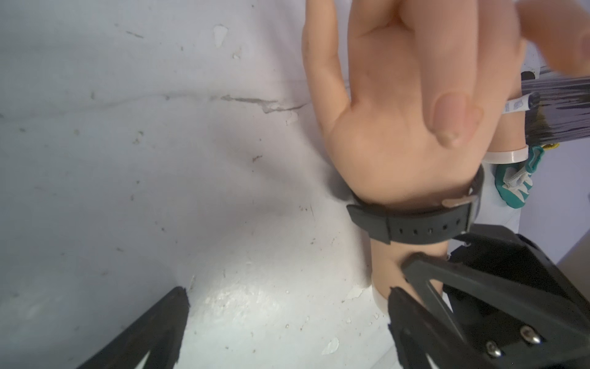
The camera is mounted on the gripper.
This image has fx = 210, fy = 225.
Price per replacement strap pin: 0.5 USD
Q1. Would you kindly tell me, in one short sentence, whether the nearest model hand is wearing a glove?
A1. No, the nearest model hand is bare.

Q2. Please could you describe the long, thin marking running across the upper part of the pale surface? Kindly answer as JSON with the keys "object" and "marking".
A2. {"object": "pale surface", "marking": "dark, jagged crack-like line"}

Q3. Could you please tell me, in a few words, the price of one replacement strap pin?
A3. 0.5 USD

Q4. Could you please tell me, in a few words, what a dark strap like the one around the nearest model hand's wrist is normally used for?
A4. Holding a watch on the wrist

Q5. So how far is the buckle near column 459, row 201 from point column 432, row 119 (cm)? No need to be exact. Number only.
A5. 6

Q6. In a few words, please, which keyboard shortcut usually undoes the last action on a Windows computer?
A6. Ctrl + Z

